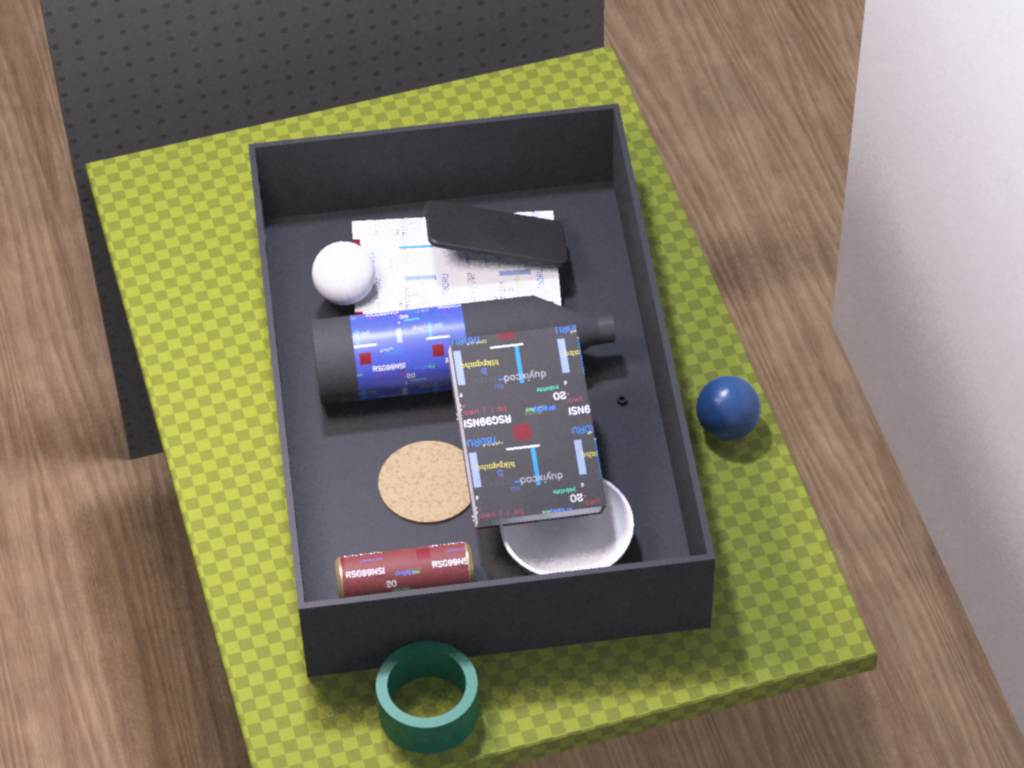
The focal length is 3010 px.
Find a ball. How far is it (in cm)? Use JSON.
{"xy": [728, 408], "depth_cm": 306.2}
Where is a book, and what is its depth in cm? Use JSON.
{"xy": [525, 427], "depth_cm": 299.5}
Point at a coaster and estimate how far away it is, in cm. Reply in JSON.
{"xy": [425, 482], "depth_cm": 307.7}
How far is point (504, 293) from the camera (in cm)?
319.7
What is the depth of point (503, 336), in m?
3.019
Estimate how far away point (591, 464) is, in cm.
299.2
